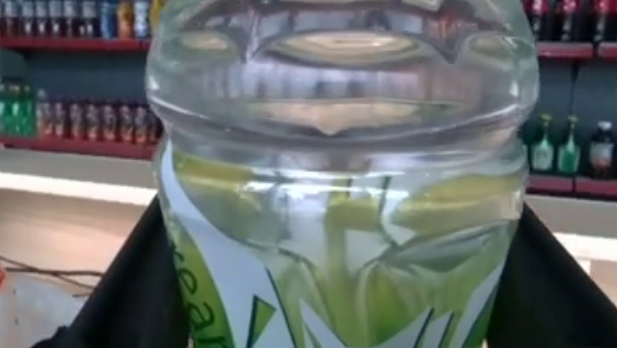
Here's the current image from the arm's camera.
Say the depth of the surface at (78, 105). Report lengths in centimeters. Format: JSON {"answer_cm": 210.7}
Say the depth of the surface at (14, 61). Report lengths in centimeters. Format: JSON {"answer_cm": 226.6}
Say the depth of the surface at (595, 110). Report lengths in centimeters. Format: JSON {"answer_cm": 192.7}
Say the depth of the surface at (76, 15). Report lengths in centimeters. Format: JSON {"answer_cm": 203.2}
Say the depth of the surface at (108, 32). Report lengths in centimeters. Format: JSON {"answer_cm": 204.5}
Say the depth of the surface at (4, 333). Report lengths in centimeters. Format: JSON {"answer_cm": 31.0}
